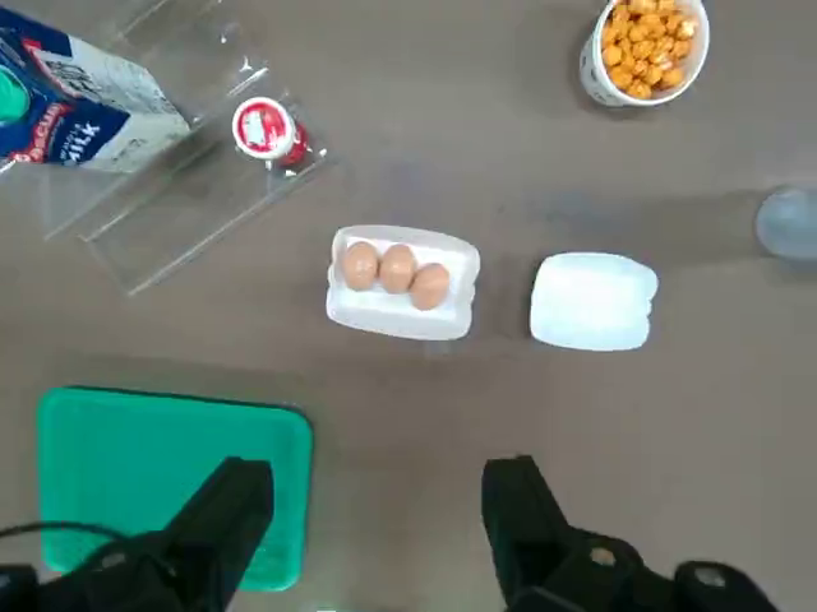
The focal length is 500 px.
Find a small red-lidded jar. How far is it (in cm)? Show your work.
Location: (266, 129)
Endpoints: (241, 150), (291, 119)
Apparent span = √((291 − 241)² + (150 − 119)²) = 59 px
True span ≈ 5.4 cm
Depth = focal length × true span ÷ apparent span = 500 × 5.4 ÷ 59 = 45.8 cm
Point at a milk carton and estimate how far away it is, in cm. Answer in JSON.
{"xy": [75, 102], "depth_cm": 33.2}
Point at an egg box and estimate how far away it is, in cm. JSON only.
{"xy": [402, 284], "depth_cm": 57.3}
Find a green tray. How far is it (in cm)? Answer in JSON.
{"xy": [153, 471], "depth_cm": 63.7}
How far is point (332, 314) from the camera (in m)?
0.592
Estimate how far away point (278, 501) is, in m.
0.646
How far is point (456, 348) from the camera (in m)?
0.625
